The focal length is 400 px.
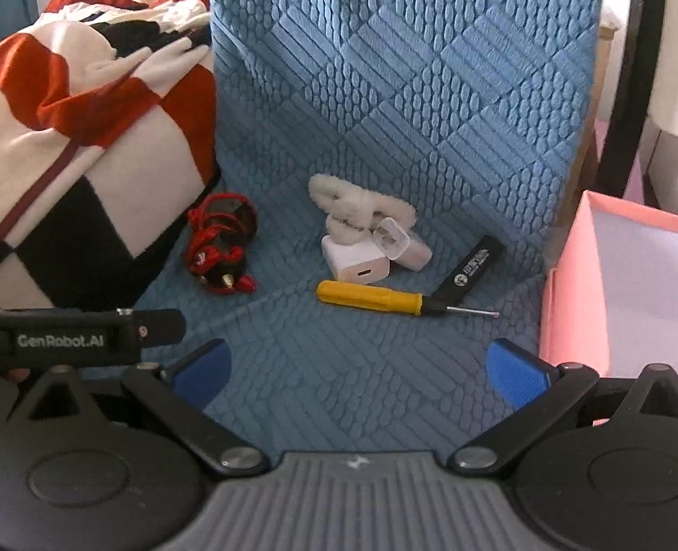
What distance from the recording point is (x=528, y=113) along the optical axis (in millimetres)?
271

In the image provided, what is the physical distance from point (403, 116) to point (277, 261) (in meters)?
0.186

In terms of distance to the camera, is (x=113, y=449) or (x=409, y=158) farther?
(x=409, y=158)

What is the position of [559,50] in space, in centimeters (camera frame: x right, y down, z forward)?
(16.3, -16.6, 22.8)

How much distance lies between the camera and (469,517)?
0.044 meters

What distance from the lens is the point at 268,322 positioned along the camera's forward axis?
1.124 ft

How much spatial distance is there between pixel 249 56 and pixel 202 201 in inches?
6.43

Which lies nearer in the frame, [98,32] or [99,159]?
[99,159]

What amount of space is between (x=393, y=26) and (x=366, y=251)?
0.201m

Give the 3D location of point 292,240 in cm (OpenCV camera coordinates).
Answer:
(-4.8, -3.6, 40.9)

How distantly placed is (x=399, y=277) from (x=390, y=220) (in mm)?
55

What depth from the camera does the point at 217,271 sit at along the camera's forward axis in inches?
13.75

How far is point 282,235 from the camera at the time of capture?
0.413 meters

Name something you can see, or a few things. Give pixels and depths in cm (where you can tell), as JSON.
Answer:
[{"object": "fuzzy white cable", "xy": [353, 198]}, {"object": "white charger", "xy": [355, 266], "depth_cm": 35.4}, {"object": "pink box", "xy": [569, 292], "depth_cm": 27.9}]

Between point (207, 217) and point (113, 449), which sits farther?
point (207, 217)

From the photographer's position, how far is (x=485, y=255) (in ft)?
1.144

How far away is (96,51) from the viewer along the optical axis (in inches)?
13.18

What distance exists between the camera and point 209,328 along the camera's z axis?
332mm
